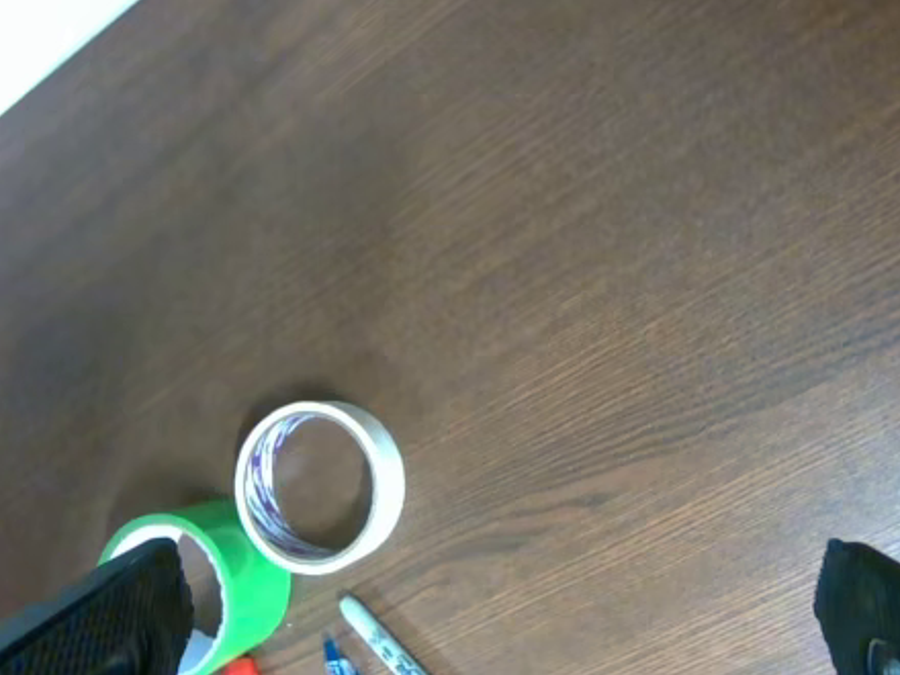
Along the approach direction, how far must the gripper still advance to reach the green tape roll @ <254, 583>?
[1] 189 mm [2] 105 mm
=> 1
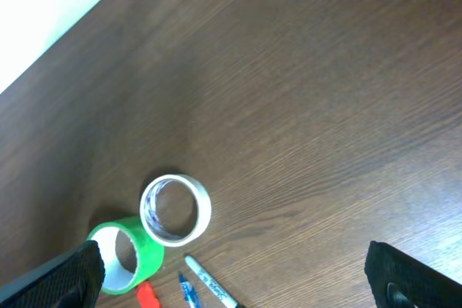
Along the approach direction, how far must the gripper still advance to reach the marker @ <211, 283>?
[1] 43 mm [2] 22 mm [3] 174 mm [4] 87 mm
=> 3
